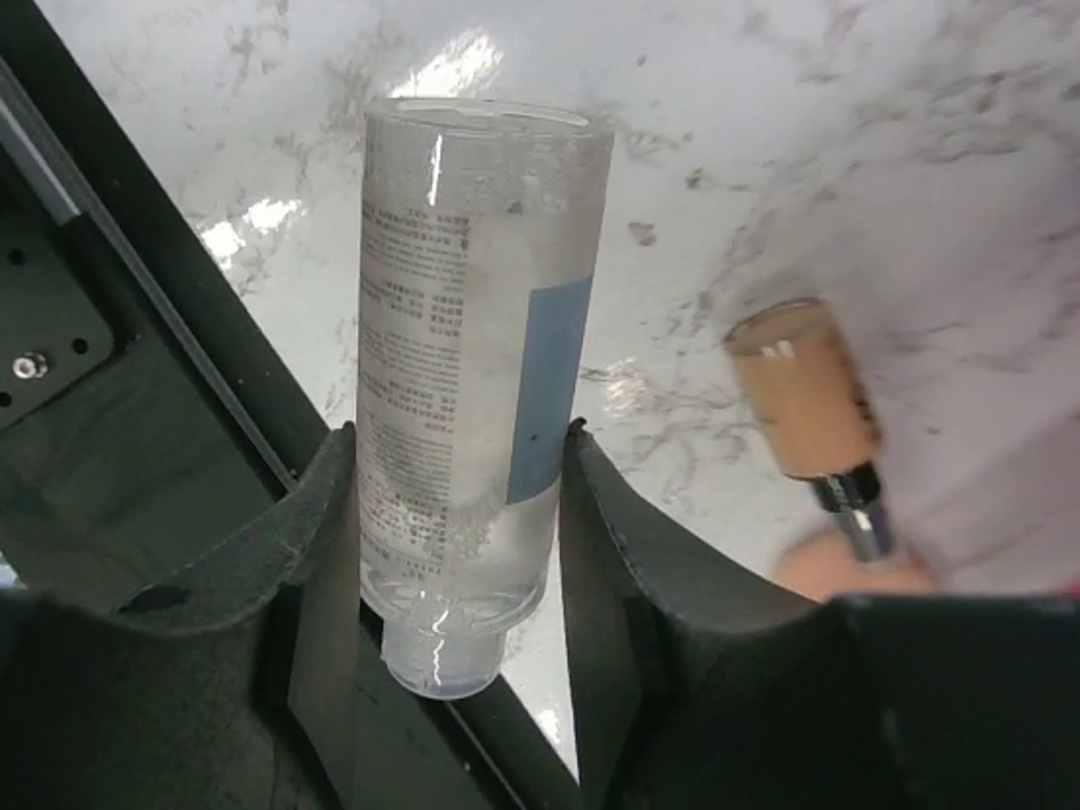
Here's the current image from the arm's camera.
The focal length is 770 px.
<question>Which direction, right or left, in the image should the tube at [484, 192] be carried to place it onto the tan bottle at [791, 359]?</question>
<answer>right</answer>
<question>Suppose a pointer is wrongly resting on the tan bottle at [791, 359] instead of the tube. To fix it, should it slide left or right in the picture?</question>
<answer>left</answer>
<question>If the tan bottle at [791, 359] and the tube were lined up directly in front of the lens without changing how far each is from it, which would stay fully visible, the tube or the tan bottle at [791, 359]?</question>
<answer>the tube</answer>
